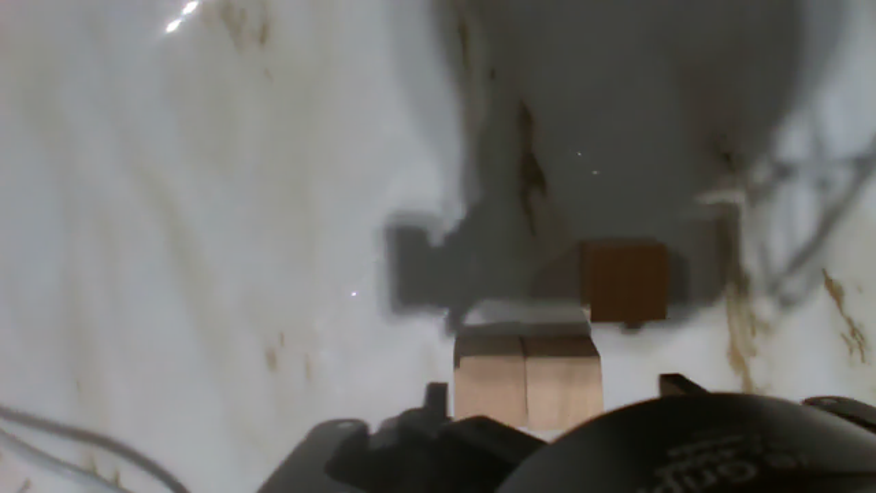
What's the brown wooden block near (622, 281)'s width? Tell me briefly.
The brown wooden block near (622, 281) is approximately 33 millimeters in width.
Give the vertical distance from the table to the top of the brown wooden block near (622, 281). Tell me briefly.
The top of the brown wooden block near (622, 281) is 30 millimeters above the table.
